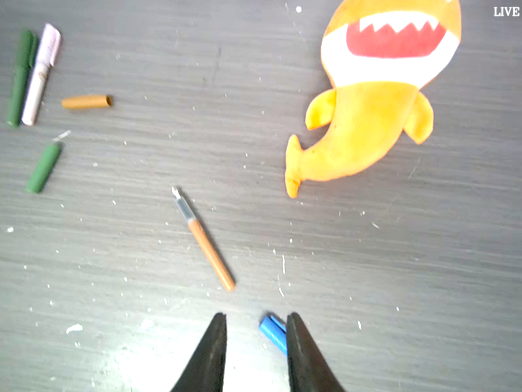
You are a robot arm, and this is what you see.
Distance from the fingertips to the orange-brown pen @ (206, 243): 152mm.
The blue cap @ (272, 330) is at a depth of 214mm.
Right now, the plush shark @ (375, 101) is 206mm from the gripper tips.
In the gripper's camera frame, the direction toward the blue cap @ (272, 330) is down.
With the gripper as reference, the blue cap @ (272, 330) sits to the right.
